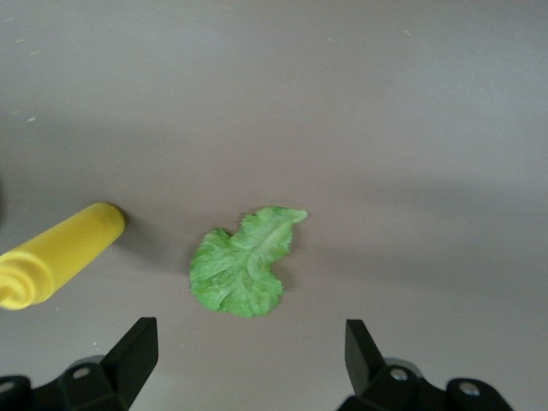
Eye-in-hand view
> Which side of the ruffled green lettuce leaf, right or left from the camera's view, can a gripper come in from sideways with no risk of bumping the smooth yellow squeeze bottle at 56,253?
right
> If a robot mixed up left and right and fetched what it thought was the right one of the smooth yellow squeeze bottle at 56,253 and the ruffled green lettuce leaf in this image, which would it bring, the ruffled green lettuce leaf or the smooth yellow squeeze bottle at 56,253?
the smooth yellow squeeze bottle
